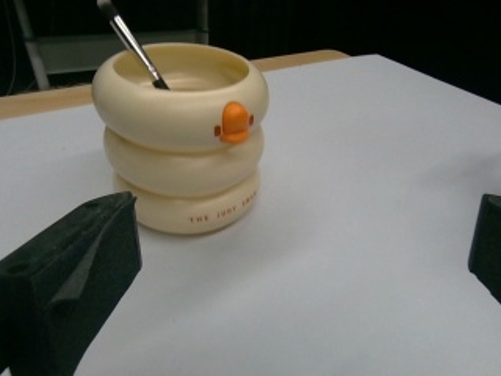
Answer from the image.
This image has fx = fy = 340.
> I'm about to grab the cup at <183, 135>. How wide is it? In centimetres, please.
9.6 centimetres.
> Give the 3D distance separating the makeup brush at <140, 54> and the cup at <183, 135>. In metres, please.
0.063 metres.
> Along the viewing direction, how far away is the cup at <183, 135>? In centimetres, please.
17.4 centimetres.
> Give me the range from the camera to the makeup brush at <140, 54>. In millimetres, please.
196 millimetres.
